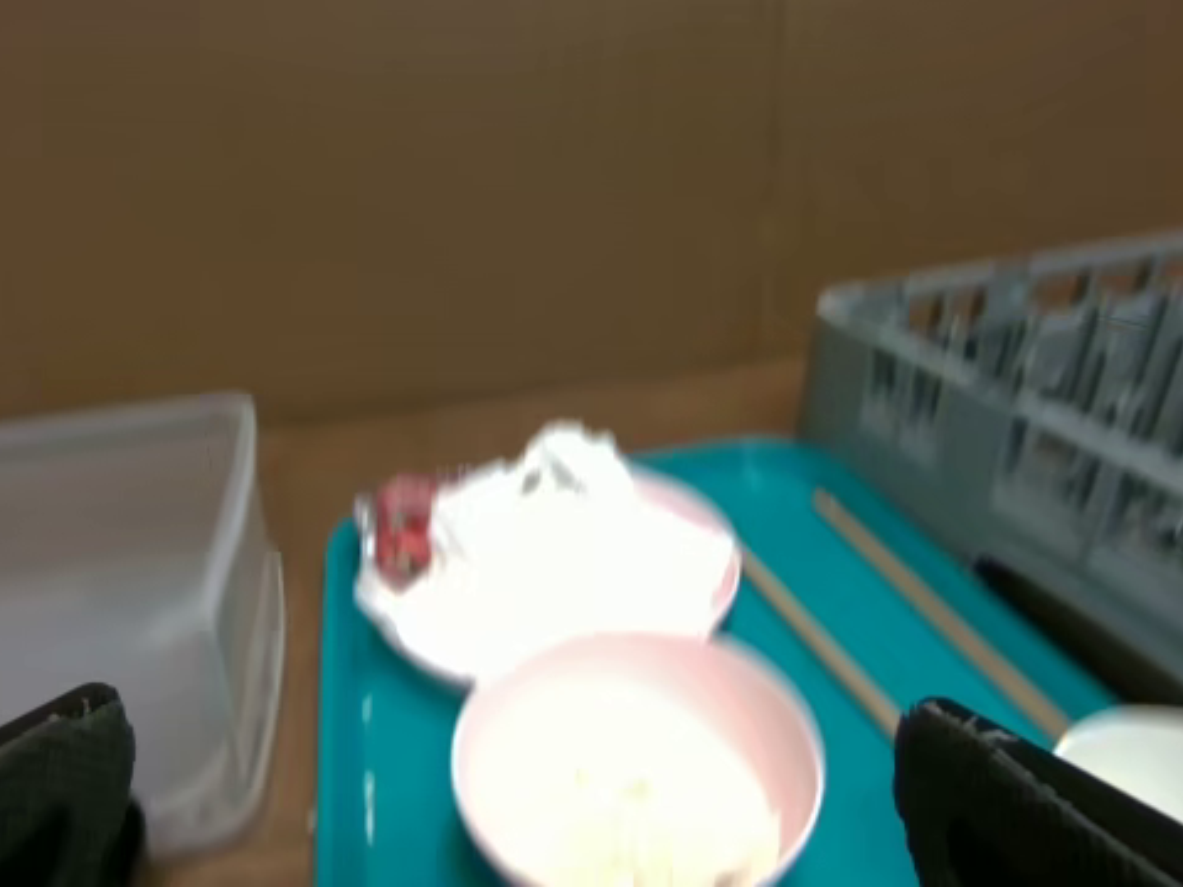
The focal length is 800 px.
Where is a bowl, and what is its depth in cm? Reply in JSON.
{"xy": [622, 700], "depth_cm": 30.9}
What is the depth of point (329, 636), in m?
0.377
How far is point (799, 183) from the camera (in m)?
0.609
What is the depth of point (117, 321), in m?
0.571
